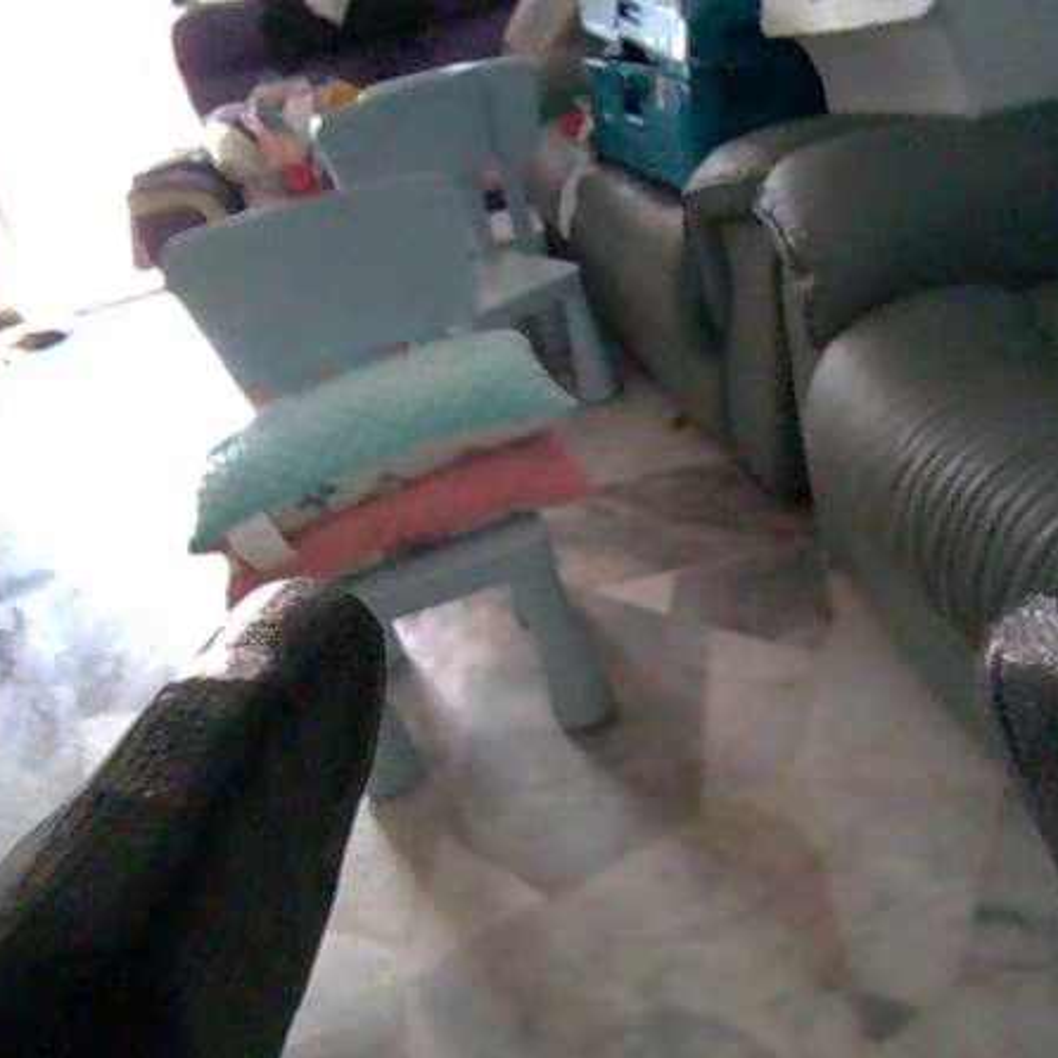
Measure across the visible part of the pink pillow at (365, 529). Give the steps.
True size ≈ 39.4 cm
Endpoints: (230, 575), (572, 460)
Apparent size = √((572 − 230)² + (575 − 460)²) = 361 px
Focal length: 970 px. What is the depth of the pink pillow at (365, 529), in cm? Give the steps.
Distance = focal length × true size ÷ apparent size = 970 × 39.4 ÷ 361 = 105.9 cm
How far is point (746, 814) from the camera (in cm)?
109.9
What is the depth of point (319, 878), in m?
0.083
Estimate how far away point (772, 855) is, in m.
1.047
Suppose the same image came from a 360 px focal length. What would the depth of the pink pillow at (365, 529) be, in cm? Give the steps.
Distance = focal length × true size ÷ apparent size = 360 × 39.4 ÷ 361 = 39.3 cm
